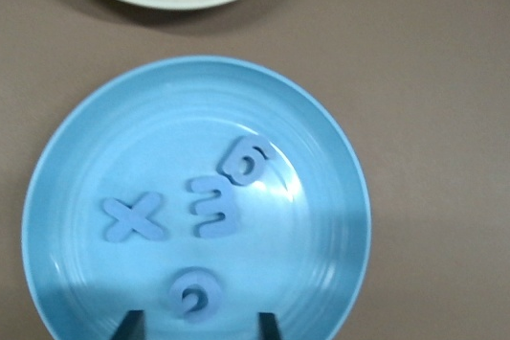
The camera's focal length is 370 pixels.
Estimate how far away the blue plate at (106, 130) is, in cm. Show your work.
Physical size ≈ 19.7 cm
Opposite edges: (53, 136), (342, 324)
Apparent size = √((342 − 53)² + (324 − 136)²) = 345 px
Depth = focal length × physical size ÷ apparent size = 370 × 19.7 ÷ 345 = 21.1 cm
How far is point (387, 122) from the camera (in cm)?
25.7
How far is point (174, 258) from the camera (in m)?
0.22
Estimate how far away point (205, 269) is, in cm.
22.8
